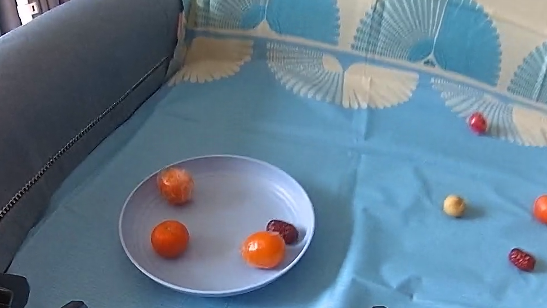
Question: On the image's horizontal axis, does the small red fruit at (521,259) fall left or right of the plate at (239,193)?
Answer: Right

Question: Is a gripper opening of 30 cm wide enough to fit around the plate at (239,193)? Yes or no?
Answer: Yes

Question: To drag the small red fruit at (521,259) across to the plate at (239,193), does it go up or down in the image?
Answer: Up

